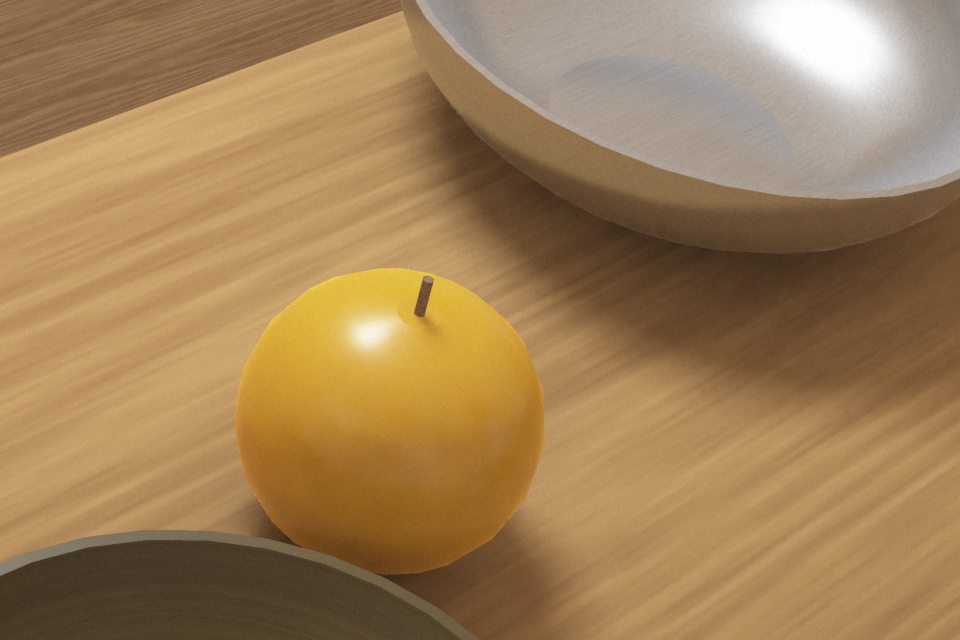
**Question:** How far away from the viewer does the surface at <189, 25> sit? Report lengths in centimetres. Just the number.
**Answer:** 220.7

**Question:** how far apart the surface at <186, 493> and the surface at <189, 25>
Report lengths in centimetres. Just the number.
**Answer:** 170.1

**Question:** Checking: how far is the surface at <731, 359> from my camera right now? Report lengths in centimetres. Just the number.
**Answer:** 63.6

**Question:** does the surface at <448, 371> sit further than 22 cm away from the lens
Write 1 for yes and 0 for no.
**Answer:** 1

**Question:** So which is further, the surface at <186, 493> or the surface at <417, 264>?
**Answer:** surface at <417, 264>

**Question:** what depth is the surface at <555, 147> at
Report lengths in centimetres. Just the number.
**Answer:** 61.5

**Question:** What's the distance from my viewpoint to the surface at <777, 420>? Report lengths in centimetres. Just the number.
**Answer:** 62.1

